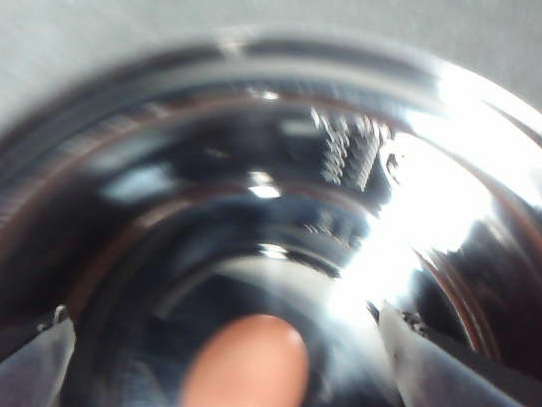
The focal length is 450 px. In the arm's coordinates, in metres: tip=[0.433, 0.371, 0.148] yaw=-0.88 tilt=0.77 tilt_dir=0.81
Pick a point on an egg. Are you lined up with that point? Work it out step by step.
Egg: at (246, 379)
Going straight down, the gripper lands at: (241, 338)
Gap right in the picture ≈ 0.002 m
Gap up in the picture ≈ -0.015 m
Picture right, in the arm's axes = (cos(yaw), sin(yaw)) = (cos(-0.88), sin(-0.88)) = (0.637, -0.771)
Picture up, in the arm's axes = (-sin(yaw), cos(yaw)) = (0.771, 0.637)
Move = gap right × picture right + gap up × picture up = 0.002 × (0.637, -0.771) + (-0.015) × (0.771, 0.637) = (-0.010, -0.011) m
Goal = tip + move = (0.433, 0.371) + (-0.010, -0.011) = (0.423, 0.360) m
Length of the move = √((-0.010)² + (-0.011)²) = 0.015 m
Lined up (within 0.02 m)? 0.015 < 0.02, so yes
